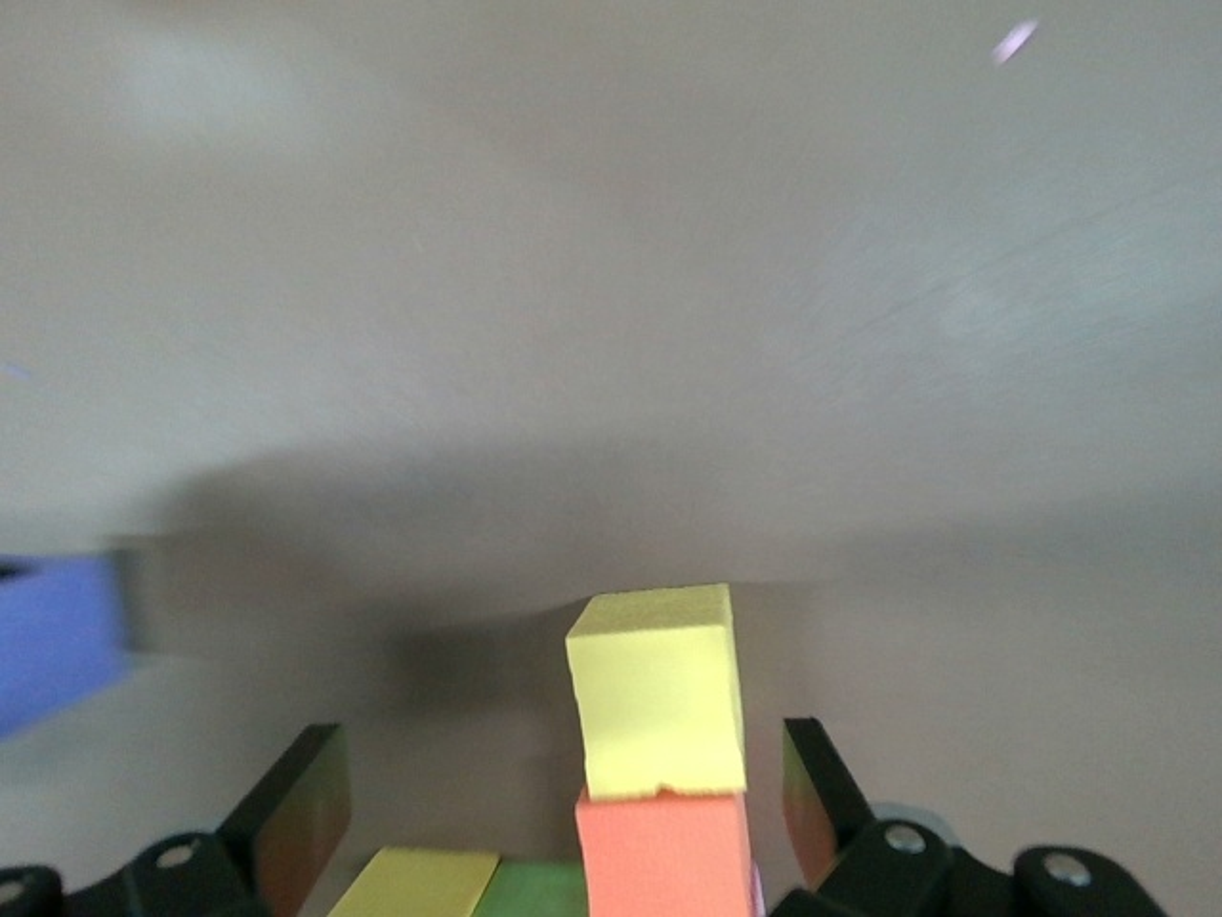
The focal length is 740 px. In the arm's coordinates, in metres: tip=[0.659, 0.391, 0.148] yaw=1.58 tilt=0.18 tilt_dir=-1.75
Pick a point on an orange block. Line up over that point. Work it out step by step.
Orange block: at (669, 854)
Spot straight below the gripper: (651, 571)
Offset right in the image ≈ 0.012 m
Offset up in the image ≈ -0.088 m
Image right, in the arm's axes = (cos(yaw), sin(yaw)) = (cos(1.58), sin(1.58)) = (-0.009, 1.000)
Image up, in the arm's axes = (-sin(yaw), cos(yaw)) = (-1.000, -0.009)
Move = offset right · image right + offset up · image up = 0.012 · (-0.009, 1.000) + (-0.088) · (-1.000, -0.009) = (0.088, 0.013) m
New position = tip + move = (0.659, 0.391) + (0.088, 0.013) = (0.747, 0.404) m
Length of the move = √(0.088² + 0.013²) = 0.089 m
Lined up to begin with (within 0.02 m)? 0.089 ≥ 0.02, so no
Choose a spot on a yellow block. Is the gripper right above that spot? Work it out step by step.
Yellow block: at (652, 654)
Spot straight below the gripper: (651, 571)
Offset right in the image ≈ 0.007 m
Offset up in the image ≈ -0.014 m
Image right, in the arm's axes = (cos(yaw), sin(yaw)) = (cos(1.58), sin(1.58)) = (-0.009, 1.000)
Image up, in the arm's axes = (-sin(yaw), cos(yaw)) = (-1.000, -0.009)
Move = offset right · image right + offset up · image up = 0.007 · (-0.009, 1.000) + (-0.014) · (-1.000, -0.009) = (0.014, 0.007) m
New position = tip + move = (0.659, 0.391) + (0.014, 0.007) = (0.673, 0.398) m
Length of the move = √(0.014² + 0.007²) = 0.016 m
Lined up (within 0.02 m)? 0.016 < 0.02, so yes
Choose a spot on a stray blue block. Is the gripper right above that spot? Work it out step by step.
Stray blue block: at (62, 602)
Spot straight below the gripper: (651, 571)
Offset right in the image ≈ -0.255 m
Offset up in the image ≈ -0.012 m
Image right, in the arm's axes = (cos(yaw), sin(yaw)) = (cos(1.58), sin(1.58)) = (-0.009, 1.000)
Image up, in the arm's axes = (-sin(yaw), cos(yaw)) = (-1.000, -0.009)
Move = offset right · image right + offset up · image up = -0.255 · (-0.009, 1.000) + (-0.012) · (-1.000, -0.009) = (0.014, -0.255) m
New position = tip + move = (0.659, 0.391) + (0.014, -0.255) = (0.673, 0.136) m
Length of the move = √(0.014² + (-0.255)²) = 0.255 m
Lined up (within 0.02 m)? 0.255 ≥ 0.02, so no
